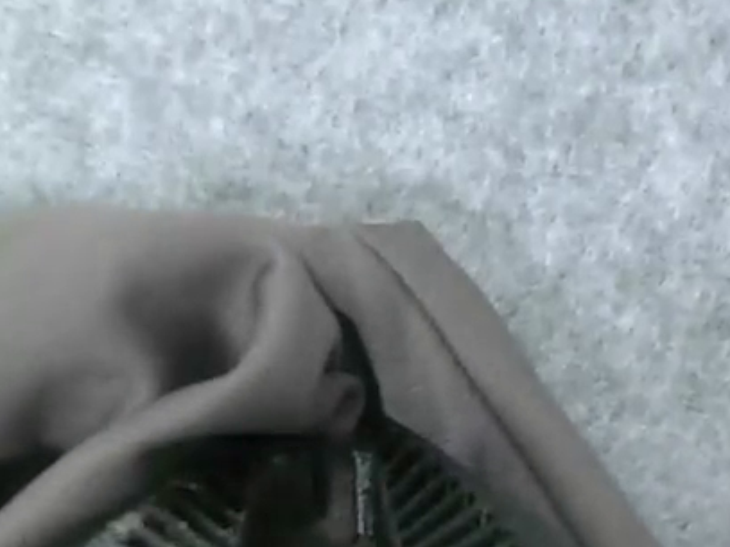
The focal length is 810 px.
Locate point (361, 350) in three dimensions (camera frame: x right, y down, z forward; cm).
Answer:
(0.0, 1.1, 11.2)

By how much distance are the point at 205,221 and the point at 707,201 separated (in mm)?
69

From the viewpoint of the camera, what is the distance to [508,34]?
112mm

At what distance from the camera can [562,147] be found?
0.113m

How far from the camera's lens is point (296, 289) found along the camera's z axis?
0.109 m

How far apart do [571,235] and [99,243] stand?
0.064 metres

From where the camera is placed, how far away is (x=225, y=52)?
113 millimetres

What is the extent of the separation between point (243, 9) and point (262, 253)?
0.033 m

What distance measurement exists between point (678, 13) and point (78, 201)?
0.085 m

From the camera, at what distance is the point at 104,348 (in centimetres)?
11.1

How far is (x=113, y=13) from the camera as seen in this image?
113 mm

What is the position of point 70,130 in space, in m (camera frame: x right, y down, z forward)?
(-0.041, -0.020, 0.115)

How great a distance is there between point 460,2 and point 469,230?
30 mm

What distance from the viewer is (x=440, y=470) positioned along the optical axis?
0.355 feet

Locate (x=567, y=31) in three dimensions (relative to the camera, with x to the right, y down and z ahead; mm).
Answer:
(27, -32, 112)

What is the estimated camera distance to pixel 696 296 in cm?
11.3

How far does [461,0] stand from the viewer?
11.2 cm
